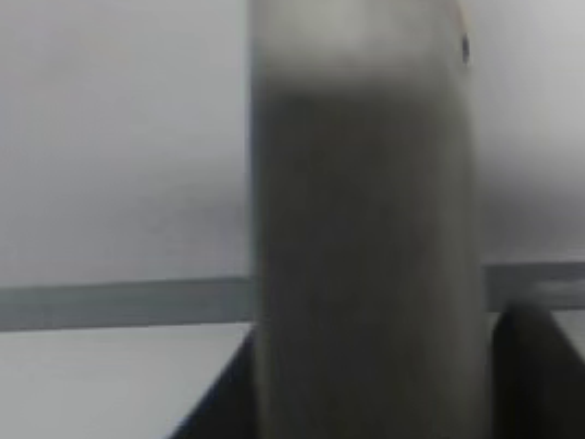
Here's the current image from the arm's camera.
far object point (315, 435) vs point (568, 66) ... point (568, 66)
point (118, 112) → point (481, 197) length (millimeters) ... 65
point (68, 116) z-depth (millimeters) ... 194
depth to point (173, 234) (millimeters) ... 194
